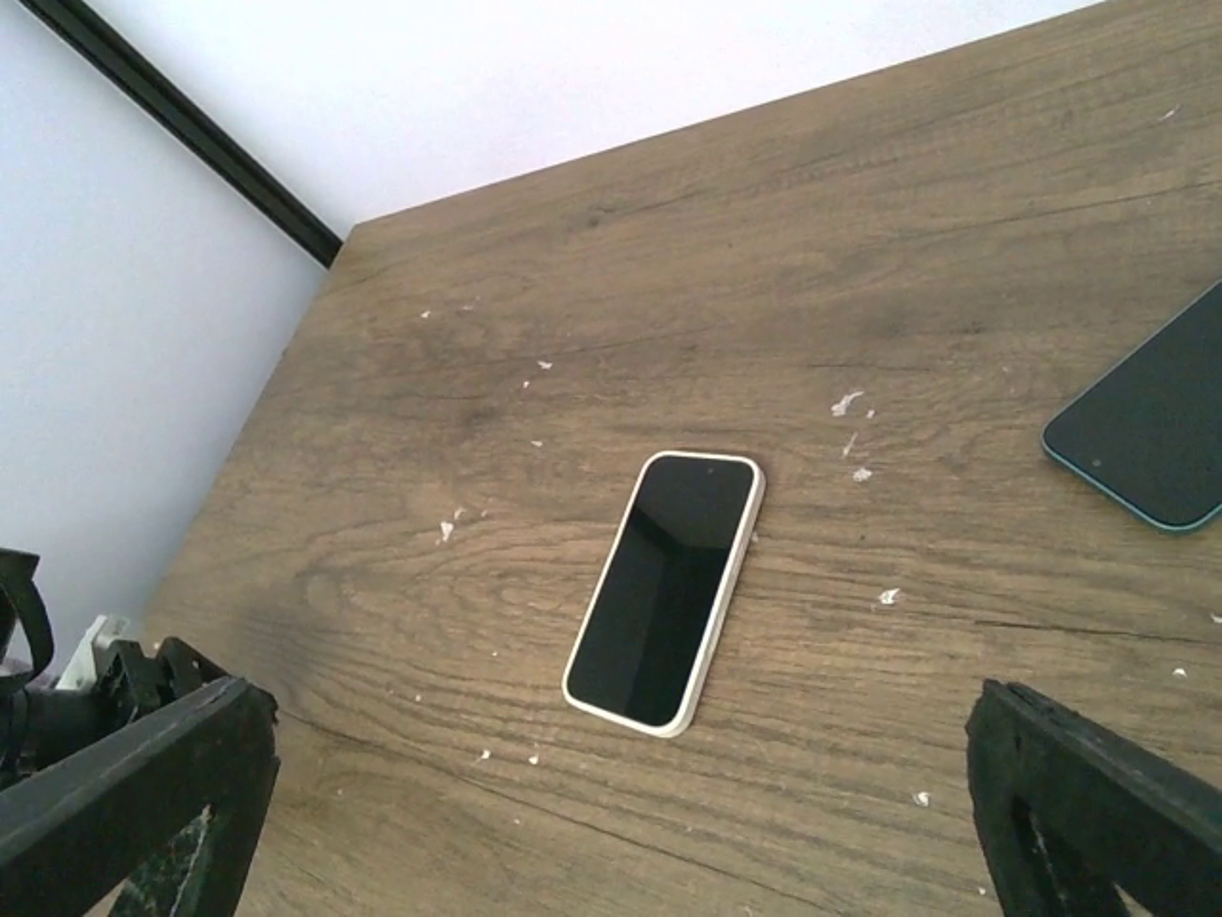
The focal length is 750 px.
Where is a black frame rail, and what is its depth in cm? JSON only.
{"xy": [210, 134], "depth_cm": 77.5}
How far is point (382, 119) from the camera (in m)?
0.709
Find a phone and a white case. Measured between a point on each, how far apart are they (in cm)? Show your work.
Phone: pixel (642, 650), depth ≈ 37.9 cm
White case: pixel (684, 715), depth ≈ 35.0 cm
Offset in the image plane ≈ 3.0 cm
Depth offset = 37.9 - 35.0 = 2.9 cm
Distance = √(offset in the image plane² + depth offset²) = √(3.0² + 2.9²) = 4.2 cm
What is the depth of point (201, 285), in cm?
79.0
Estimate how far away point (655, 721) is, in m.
0.355
